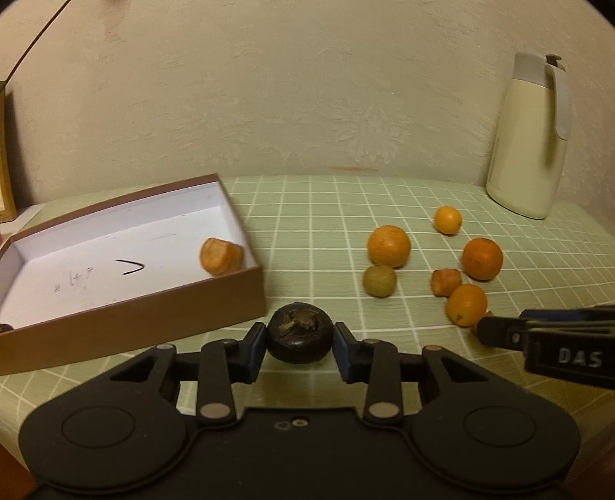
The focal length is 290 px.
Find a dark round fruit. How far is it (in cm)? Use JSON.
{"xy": [300, 332], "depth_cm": 14.2}
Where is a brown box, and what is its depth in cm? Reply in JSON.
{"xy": [153, 307], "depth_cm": 16.5}
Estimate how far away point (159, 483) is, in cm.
3.6
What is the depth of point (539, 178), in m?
0.307
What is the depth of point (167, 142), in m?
0.429
